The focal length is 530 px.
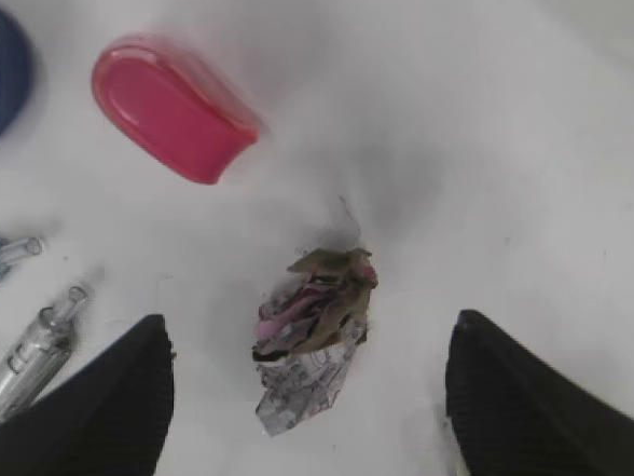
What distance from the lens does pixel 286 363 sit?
0.165 metres

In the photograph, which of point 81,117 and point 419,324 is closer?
point 81,117

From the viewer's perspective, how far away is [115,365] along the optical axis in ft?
0.307

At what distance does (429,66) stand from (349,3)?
0.092ft

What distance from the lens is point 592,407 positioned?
0.081m

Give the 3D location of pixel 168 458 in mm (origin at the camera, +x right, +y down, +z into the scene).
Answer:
(-52, 77, 189)

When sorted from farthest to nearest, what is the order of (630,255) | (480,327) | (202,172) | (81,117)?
(630,255) → (81,117) → (202,172) → (480,327)

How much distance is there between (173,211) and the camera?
0.522 feet

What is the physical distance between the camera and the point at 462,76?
15.0 cm

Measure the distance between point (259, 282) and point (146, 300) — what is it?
0.036 metres

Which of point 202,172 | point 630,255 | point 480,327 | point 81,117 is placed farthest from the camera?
point 630,255

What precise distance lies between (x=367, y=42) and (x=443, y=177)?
46 millimetres

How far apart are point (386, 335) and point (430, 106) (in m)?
0.075

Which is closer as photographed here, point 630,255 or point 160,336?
point 160,336

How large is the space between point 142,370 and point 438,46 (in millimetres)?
113

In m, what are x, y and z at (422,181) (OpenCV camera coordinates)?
(0.032, -0.017, 0.160)

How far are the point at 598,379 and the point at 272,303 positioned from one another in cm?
11.6

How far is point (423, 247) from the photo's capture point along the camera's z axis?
0.547ft

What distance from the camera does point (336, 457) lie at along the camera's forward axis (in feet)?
0.630

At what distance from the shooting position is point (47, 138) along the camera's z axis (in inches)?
5.92

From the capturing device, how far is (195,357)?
17.6cm

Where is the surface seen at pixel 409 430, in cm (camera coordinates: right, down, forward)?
(3.2, 6.7, 19.0)

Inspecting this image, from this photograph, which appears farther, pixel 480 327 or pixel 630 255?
pixel 630 255
